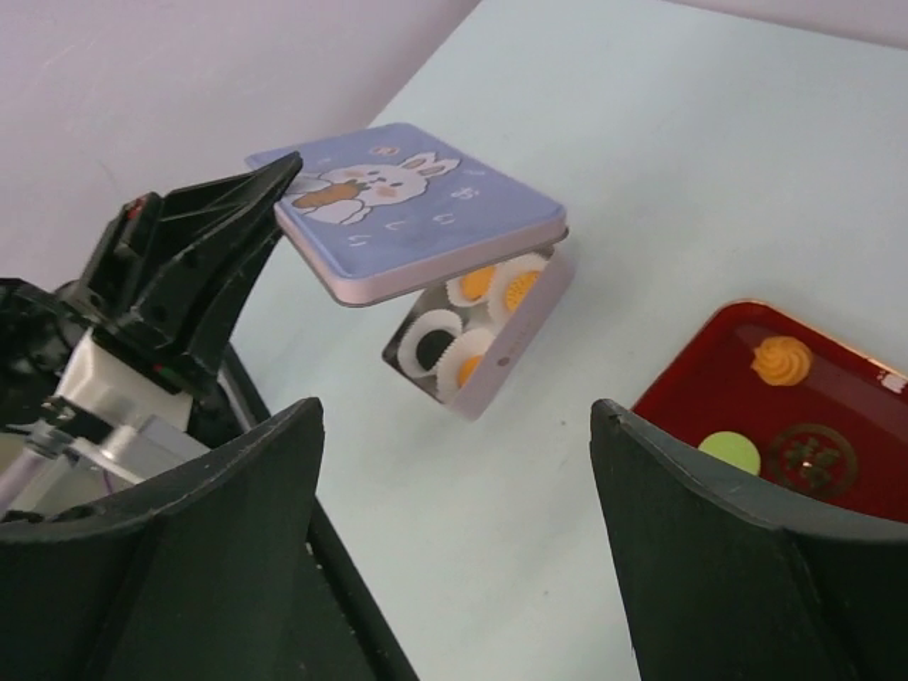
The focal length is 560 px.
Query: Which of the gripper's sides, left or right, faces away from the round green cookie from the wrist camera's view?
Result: Left.
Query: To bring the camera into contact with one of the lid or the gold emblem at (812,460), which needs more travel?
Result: The gold emblem.
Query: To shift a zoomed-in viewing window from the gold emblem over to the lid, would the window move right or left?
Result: Left.
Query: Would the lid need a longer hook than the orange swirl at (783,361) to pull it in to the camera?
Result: No.
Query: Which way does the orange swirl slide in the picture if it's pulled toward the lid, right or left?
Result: Left.
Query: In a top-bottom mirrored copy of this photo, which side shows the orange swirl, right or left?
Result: Right.
